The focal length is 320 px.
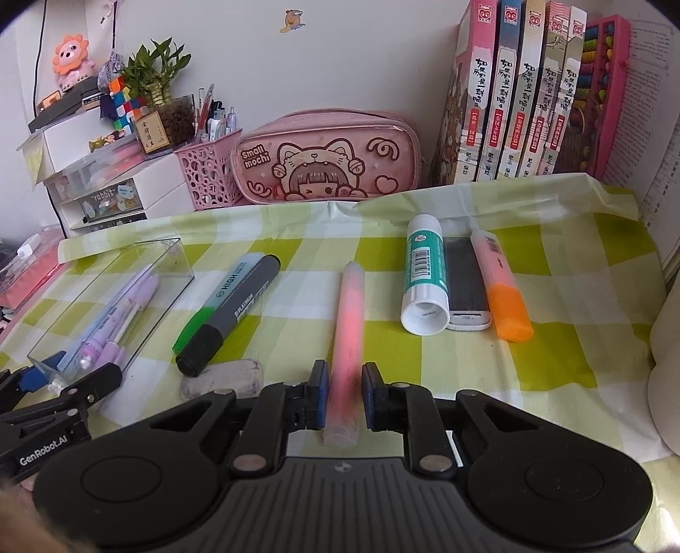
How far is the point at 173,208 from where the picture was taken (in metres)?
0.388

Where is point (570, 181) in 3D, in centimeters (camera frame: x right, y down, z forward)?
(18.6, -9.3, 19.5)

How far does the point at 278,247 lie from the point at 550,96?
11.13 inches

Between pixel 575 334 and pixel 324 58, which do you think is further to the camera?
pixel 324 58

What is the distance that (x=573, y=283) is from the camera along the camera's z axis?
0.205 m

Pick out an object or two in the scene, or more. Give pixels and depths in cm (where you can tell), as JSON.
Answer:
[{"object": "pink highlighter", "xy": [349, 323]}, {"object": "counter", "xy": [574, 366], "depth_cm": 15.0}]

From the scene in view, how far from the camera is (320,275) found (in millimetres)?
258

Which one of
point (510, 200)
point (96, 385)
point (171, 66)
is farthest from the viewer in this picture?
point (171, 66)

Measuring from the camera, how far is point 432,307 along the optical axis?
0.179m

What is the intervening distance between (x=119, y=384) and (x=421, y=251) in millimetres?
236

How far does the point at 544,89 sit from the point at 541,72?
15mm

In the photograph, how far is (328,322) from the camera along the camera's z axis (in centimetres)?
21.4

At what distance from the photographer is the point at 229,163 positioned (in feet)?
1.308

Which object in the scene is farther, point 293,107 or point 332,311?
point 293,107

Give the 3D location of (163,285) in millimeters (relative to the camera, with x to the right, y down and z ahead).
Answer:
(-175, -10, 276)

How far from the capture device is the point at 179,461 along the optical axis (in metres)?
0.053

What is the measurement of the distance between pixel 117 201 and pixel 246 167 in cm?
18.9

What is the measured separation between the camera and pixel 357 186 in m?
0.346
